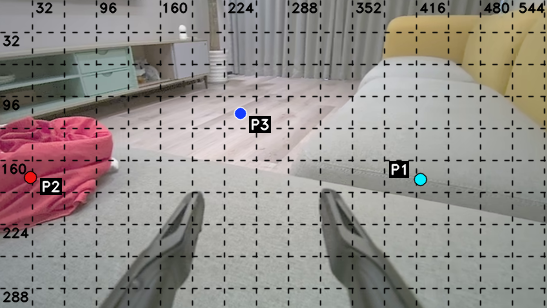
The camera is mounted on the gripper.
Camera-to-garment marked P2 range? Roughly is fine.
approximately 31 cm
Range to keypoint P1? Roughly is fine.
approximately 52 cm
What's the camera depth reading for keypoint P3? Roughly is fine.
approximately 221 cm
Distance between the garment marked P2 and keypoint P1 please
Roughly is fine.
approximately 58 cm
